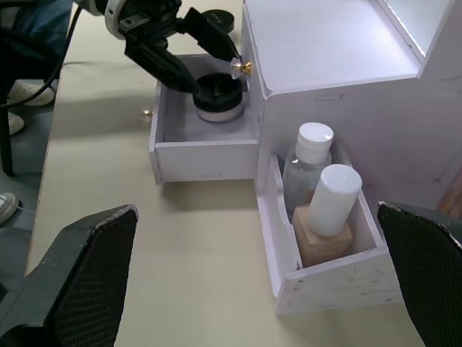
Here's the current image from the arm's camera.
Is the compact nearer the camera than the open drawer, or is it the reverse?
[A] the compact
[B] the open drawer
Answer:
[B] the open drawer
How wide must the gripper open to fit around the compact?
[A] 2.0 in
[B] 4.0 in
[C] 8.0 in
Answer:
[A] 2.0 in
